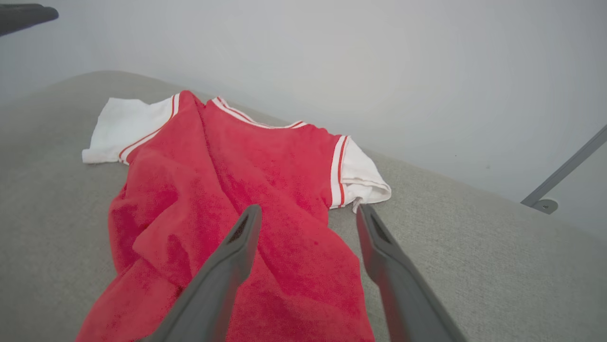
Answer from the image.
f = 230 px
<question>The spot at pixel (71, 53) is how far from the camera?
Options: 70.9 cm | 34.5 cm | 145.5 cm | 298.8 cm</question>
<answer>70.9 cm</answer>
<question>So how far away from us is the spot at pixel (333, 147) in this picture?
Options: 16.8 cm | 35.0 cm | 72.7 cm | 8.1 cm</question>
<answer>35.0 cm</answer>
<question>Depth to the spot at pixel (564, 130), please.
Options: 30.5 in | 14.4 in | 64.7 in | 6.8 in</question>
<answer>14.4 in</answer>
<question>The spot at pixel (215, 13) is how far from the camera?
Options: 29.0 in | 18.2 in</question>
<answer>18.2 in</answer>
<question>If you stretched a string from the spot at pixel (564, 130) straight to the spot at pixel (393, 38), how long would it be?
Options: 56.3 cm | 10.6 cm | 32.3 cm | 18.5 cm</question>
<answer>32.3 cm</answer>
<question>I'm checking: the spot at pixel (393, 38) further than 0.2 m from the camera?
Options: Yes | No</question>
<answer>Yes</answer>
